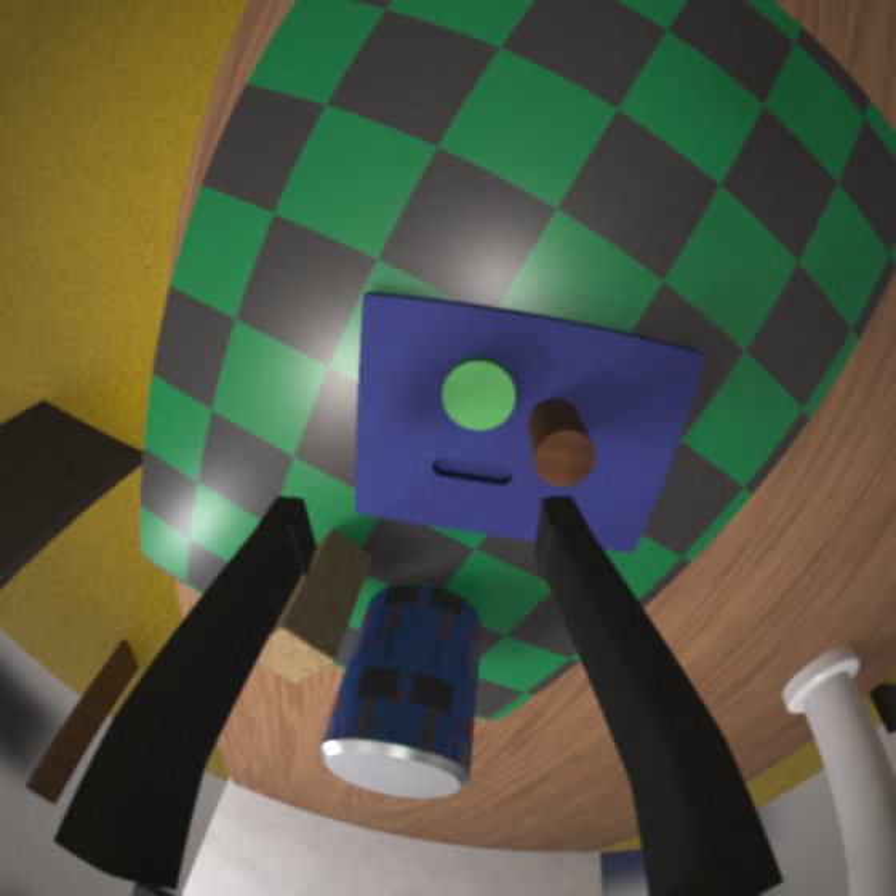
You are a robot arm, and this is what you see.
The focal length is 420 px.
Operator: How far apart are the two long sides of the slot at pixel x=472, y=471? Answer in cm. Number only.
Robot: 1.0
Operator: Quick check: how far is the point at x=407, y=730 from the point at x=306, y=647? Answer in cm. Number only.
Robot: 5.7
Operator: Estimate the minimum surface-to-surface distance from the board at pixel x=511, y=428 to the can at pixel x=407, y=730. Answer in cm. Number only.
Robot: 4.6
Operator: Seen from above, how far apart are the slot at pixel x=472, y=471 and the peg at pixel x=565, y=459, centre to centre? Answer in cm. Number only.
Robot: 4.4
